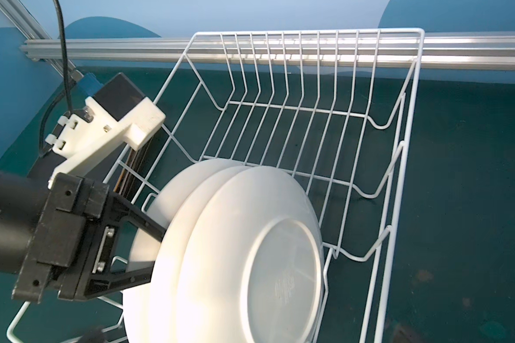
(1) What is the depth value of the plate at 249,273, in meters?
Solution: 0.220
(2) Left/right offset of the plate at 249,273 with respect to the end effector, in meters? Count right as positive.
Solution: +0.008
